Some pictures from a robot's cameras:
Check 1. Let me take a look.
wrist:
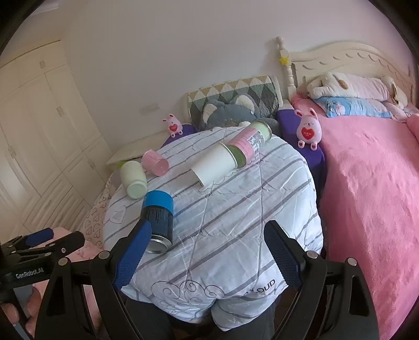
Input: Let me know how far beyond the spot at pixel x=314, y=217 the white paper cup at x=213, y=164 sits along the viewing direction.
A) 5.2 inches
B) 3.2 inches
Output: B)
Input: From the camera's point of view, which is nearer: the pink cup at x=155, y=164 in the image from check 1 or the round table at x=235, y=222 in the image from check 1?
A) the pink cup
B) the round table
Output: B)
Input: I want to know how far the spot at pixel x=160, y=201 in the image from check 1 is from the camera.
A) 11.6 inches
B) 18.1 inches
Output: A)
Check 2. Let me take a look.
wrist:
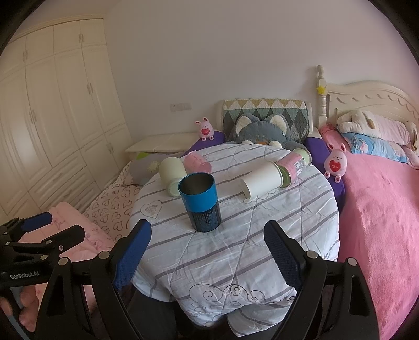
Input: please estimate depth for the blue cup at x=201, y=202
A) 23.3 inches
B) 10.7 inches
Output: B)
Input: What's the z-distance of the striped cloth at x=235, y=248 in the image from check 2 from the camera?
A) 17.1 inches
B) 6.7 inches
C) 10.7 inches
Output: C)
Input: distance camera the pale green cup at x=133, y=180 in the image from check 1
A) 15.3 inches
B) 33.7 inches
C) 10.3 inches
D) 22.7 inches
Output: A)
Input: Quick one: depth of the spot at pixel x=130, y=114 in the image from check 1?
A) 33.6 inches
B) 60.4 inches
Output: B)
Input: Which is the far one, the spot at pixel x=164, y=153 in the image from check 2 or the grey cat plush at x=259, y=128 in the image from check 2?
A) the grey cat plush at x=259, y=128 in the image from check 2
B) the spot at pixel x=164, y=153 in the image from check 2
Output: B)
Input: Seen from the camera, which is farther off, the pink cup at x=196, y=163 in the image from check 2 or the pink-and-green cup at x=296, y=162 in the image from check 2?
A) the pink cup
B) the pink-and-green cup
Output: A)
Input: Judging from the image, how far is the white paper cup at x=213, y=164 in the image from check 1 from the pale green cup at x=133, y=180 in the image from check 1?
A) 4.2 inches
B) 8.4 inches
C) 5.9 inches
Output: B)
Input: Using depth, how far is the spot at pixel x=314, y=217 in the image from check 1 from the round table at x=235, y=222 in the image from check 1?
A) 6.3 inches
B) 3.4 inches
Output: A)
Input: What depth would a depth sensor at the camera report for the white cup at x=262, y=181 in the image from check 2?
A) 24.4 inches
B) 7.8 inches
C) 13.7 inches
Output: C)
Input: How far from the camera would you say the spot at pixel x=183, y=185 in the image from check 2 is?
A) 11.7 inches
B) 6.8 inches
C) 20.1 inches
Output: A)
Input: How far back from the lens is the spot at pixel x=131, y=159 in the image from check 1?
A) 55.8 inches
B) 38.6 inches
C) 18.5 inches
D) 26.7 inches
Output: A)
